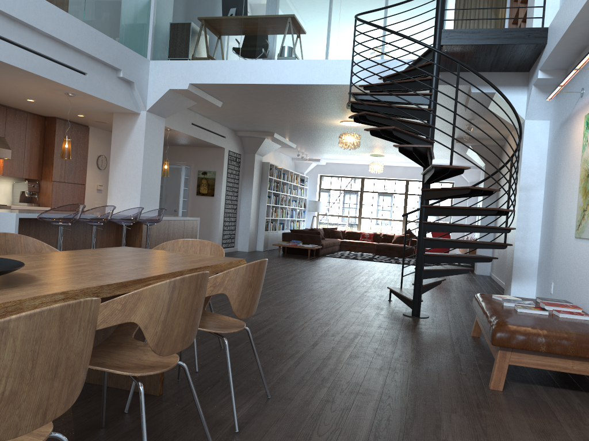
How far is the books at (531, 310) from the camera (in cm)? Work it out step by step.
Opposite edges: (514, 307), (548, 311)
True span ≈ 26.8 cm
Apparent span = √((548 - 514)² + (311 - 307)²) = 34 px
Focal length ≈ 510 px
Depth = focal length × true span / apparent span = 510 × 26.8 / 34 = 402.0 cm
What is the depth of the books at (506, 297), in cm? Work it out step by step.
Opposite edges: (491, 296), (521, 298)
True span ≈ 26.8 cm
Apparent span = √((521 - 491)² + (298 - 296)²) = 30 px
Depth = focal length × true span / apparent span = 510 × 26.8 / 30 = 455.6 cm
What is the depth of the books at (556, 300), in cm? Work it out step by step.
Opposite edges: (536, 300), (572, 303)
True span ≈ 33.1 cm
Apparent span = √((572 - 536)² + (303 - 300)²) = 36 px
Depth = focal length × true span / apparent span = 510 × 33.1 / 36 = 468.9 cm
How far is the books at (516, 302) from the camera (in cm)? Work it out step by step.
Opposite edges: (501, 302), (535, 304)
True span ≈ 28.3 cm
Apparent span = √((535 - 501)² + (304 - 302)²) = 34 px
Depth = focal length × true span / apparent span = 510 × 28.3 / 34 = 424.5 cm
